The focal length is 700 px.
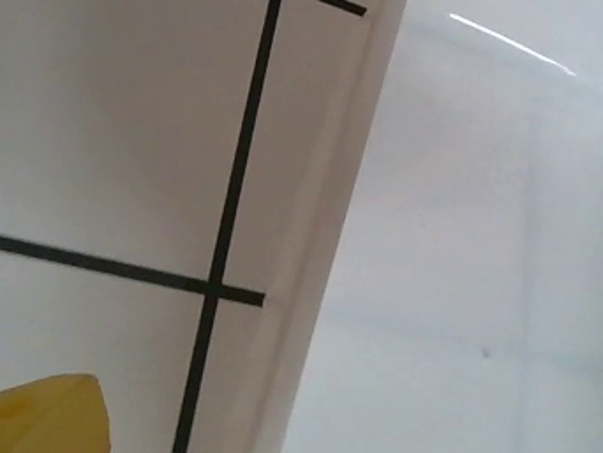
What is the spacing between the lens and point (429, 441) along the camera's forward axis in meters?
0.205

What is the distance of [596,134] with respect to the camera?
25.1 centimetres

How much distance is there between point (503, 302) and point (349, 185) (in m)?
0.063

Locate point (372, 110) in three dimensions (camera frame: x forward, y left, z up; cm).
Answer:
(21.8, -2.3, 3.7)

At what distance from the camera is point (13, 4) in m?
0.188

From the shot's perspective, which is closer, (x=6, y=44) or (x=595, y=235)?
(x=6, y=44)

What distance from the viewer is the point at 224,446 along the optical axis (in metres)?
0.186

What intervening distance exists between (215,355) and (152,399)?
19mm

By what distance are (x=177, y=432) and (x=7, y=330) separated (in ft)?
0.158

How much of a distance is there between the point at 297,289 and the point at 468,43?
109 mm

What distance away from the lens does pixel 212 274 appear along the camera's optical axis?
0.634 feet

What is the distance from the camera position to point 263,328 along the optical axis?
19.5 cm

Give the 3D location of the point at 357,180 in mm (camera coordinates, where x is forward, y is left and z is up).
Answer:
(213, -17, 14)

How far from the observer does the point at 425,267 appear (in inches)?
8.49

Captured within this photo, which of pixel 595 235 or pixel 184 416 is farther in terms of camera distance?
pixel 595 235

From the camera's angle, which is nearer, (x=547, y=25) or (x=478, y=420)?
(x=478, y=420)

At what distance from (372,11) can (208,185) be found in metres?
0.084

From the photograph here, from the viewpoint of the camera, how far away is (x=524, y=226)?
0.758 ft

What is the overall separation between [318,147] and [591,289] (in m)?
0.107

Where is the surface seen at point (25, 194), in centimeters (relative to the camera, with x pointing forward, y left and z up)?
(18.1, 6.9, 0.8)

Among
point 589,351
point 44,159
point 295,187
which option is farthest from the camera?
point 589,351

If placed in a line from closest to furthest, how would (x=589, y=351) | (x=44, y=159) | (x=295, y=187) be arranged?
(x=44, y=159) → (x=295, y=187) → (x=589, y=351)

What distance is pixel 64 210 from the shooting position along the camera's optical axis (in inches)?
7.21
